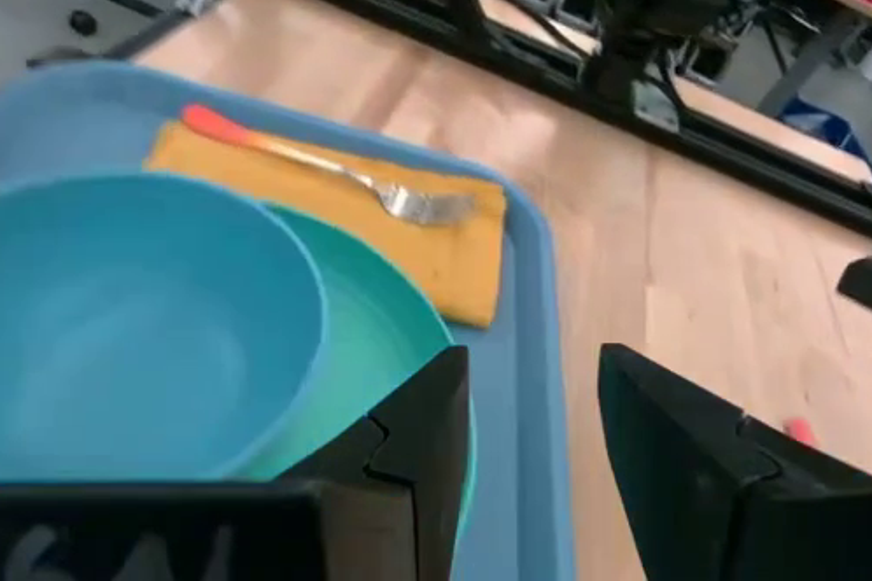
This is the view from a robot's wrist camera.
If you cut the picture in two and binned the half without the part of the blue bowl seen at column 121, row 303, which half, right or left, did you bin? Right.
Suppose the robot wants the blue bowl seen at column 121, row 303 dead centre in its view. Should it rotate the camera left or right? Left.
